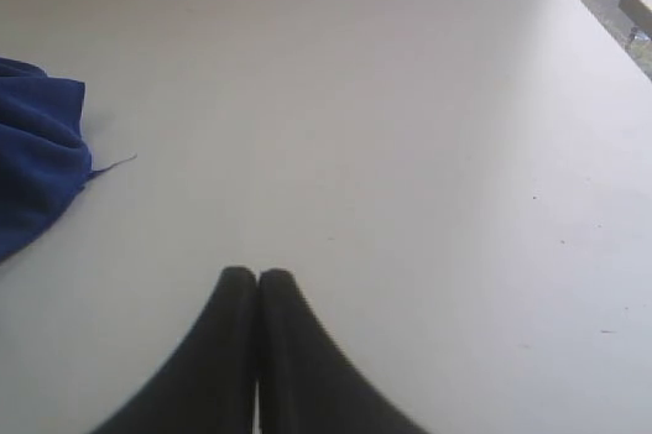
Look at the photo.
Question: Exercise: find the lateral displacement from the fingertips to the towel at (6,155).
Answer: Left 14.3 cm

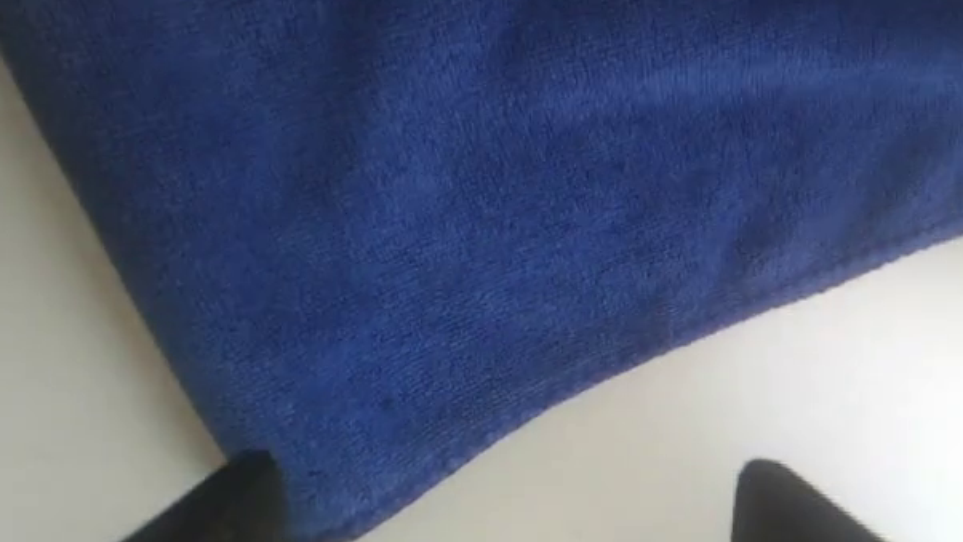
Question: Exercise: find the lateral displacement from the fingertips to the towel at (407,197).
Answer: Left 2.0 cm

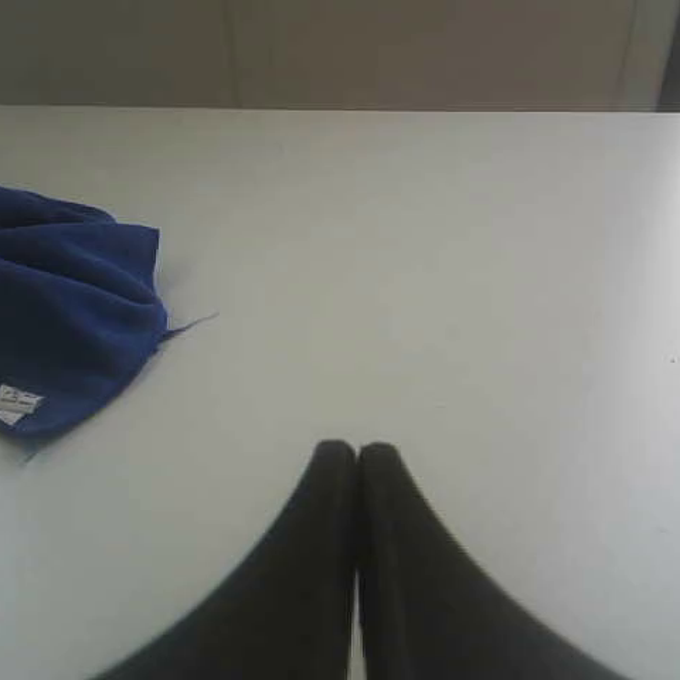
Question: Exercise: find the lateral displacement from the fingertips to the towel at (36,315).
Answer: Left 16.6 cm

